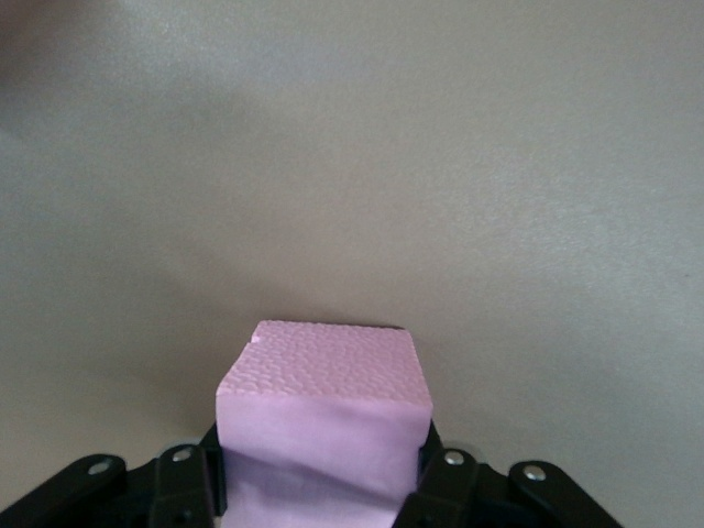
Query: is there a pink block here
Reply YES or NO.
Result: YES
